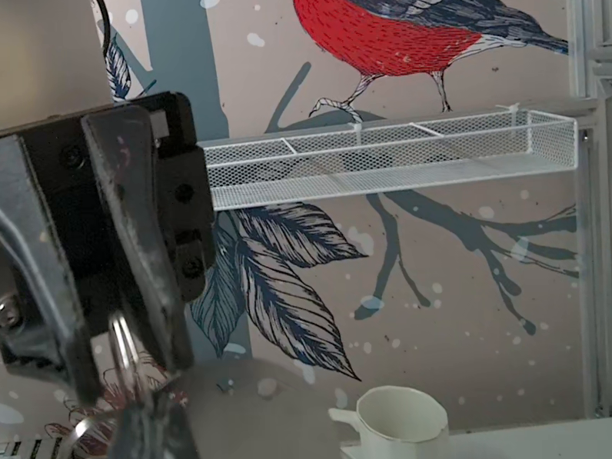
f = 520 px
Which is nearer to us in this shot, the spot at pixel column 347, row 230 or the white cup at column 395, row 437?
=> The white cup at column 395, row 437
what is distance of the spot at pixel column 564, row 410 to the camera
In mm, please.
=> 884 millimetres
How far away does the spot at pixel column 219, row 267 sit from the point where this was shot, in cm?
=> 72.3 centimetres
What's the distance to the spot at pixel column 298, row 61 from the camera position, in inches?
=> 26.7 inches
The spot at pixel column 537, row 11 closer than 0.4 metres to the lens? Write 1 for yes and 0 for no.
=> 0
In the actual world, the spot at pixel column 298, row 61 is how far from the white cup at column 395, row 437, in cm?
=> 41.2 centimetres
